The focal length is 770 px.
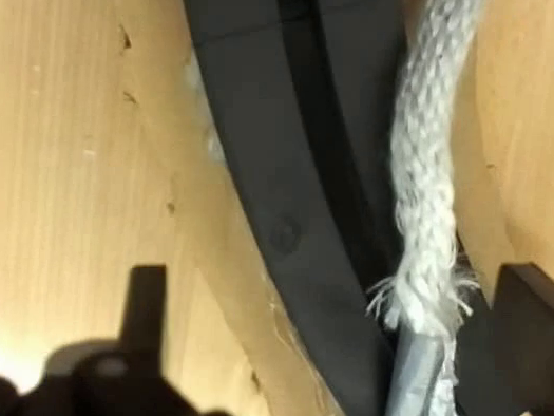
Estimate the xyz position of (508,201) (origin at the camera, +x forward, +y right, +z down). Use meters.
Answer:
(0.347, 0.100, -0.002)

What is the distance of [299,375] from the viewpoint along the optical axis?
28.1cm

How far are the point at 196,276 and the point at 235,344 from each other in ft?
0.117

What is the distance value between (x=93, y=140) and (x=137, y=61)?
0.037m

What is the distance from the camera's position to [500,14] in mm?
335

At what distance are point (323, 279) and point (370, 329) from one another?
24mm

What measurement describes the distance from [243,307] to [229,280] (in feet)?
0.038

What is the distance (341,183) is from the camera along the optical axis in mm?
246

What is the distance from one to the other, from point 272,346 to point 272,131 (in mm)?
88

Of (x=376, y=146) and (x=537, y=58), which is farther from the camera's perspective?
(x=537, y=58)

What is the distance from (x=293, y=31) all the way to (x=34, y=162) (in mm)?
127

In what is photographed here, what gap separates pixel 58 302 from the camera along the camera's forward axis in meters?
0.316

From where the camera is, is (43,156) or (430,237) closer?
(430,237)

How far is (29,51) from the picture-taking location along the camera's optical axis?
299 millimetres

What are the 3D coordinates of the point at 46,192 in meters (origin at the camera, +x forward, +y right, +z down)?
(0.308, -0.094, -0.006)

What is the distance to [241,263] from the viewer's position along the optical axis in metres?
0.284

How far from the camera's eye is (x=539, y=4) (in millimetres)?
338

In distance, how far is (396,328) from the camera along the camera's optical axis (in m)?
0.254

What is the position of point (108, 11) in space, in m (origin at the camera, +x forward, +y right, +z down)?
(0.301, -0.066, -0.076)

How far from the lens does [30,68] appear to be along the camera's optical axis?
0.300 meters

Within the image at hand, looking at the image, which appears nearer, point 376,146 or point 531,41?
point 376,146
